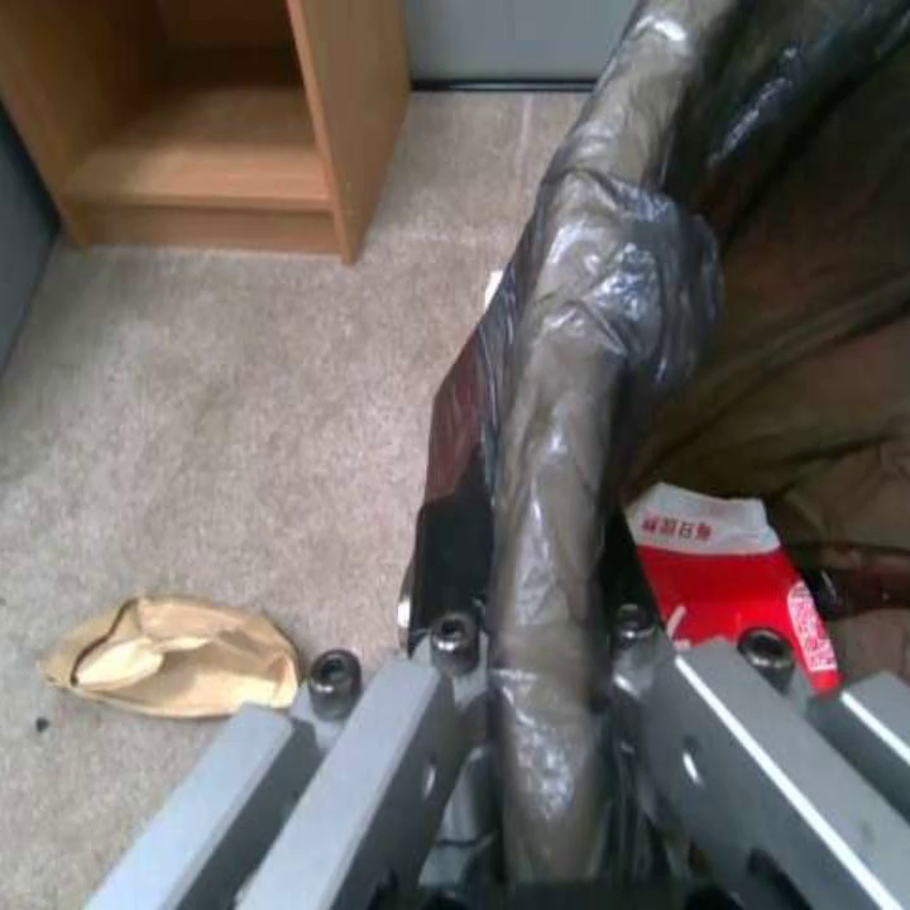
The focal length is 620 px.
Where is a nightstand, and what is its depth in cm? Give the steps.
Pixel: (228, 115)
Endpoints: (18, 132), (400, 132)
Size in the image = 400 - 18 = 382 px
True size ≈ 48.1 cm
Distance = focal length · true size / size in the image = 620 · 48.1 / 382 = 78.1 cm
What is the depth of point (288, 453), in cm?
65.9
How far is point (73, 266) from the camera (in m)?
0.850
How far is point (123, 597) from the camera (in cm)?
60.1
